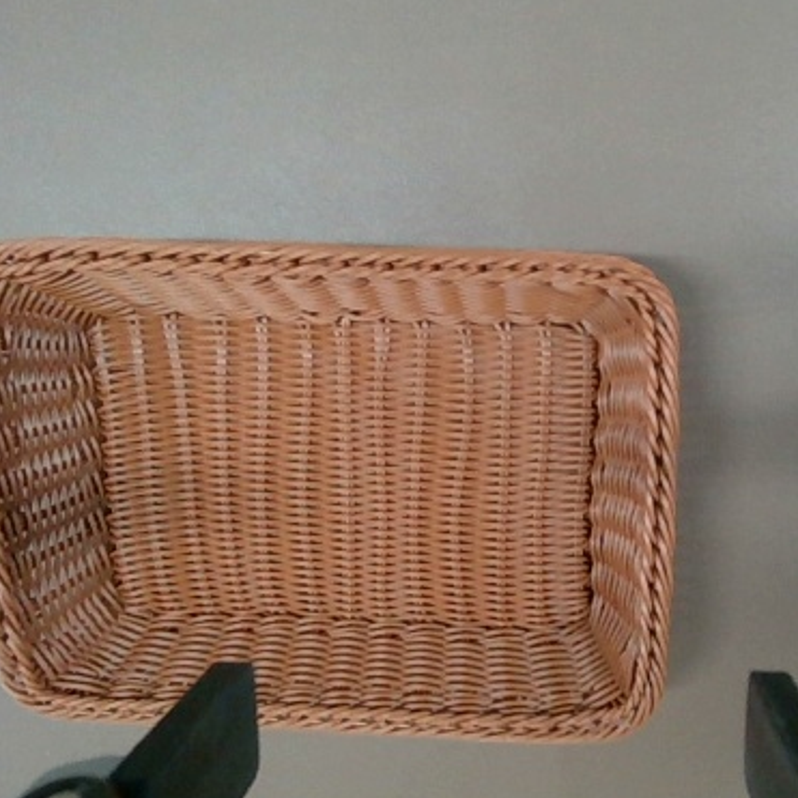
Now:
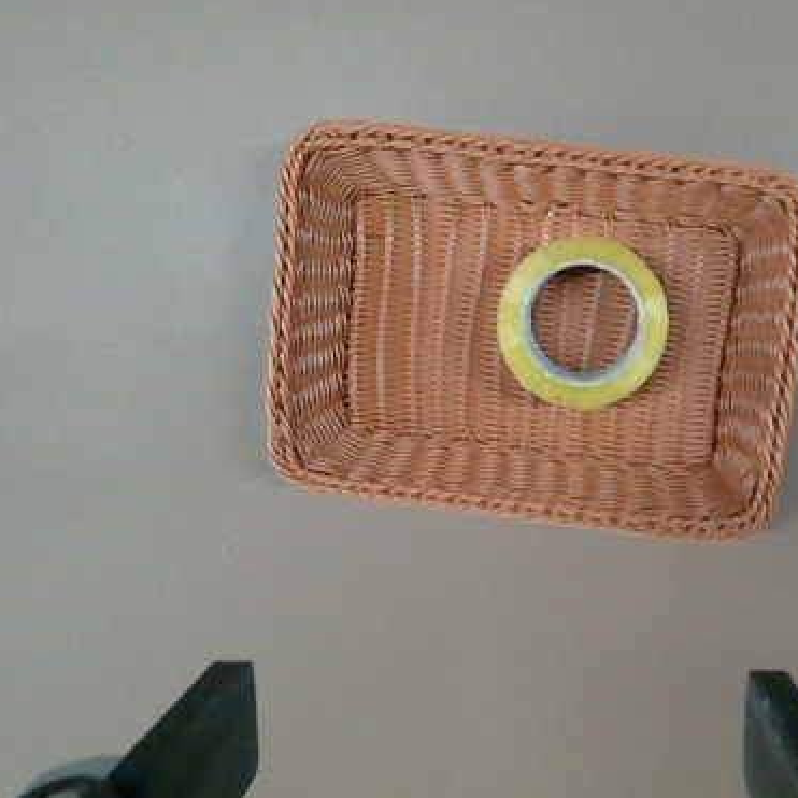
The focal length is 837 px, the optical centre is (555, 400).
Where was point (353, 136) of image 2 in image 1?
[45, 258]
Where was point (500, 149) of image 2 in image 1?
[244, 260]
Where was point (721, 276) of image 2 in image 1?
[576, 385]
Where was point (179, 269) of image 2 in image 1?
out of view
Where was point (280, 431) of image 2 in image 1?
[9, 648]
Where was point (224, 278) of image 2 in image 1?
out of view
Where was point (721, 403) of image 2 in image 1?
[591, 544]
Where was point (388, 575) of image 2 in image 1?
hidden
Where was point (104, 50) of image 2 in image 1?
out of view
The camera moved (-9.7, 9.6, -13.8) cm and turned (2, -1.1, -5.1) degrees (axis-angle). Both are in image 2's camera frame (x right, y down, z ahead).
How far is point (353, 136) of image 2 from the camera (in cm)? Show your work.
Match in image 1: (45, 258)
Lens distortion: small
Corrected for the turn = (45, 258) rotated by (-2, 1.1, 5.1) degrees = (83, 246)
Disparity in x = 83 − 353 = -270 px
Pixels from centre = 83 − 555 = -472 px
Depth = (focal length × move right − pixels from centre × move ahead) ÷ disparity = (837 × (-9.7) − (-472) × (-13.8)) ÷ (-270) = (-8118.9 − 6513.6) ÷ (-270) = -14632.5 ÷ (-270) = 54.2 cm
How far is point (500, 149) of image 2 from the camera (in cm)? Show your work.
Match in image 1: (244, 260)
Lens distortion: small
Corrected for the turn = (244, 260) rotated by (-2, 1.1, 5.1) degrees = (276, 265)
Disparity in x = 276 − 500 = -224 px
Pixels from centre = 276 − 555 = -279 px
Depth = (focal length × move right − pixels from centre × move ahead) ÷ disparity = (837 × (-9.7) − (-279) × (-13.8)) ÷ (-224) = (-8118.9 − 3850.2) ÷ (-224) = -11969.1 ÷ (-224) = 53.4 cm
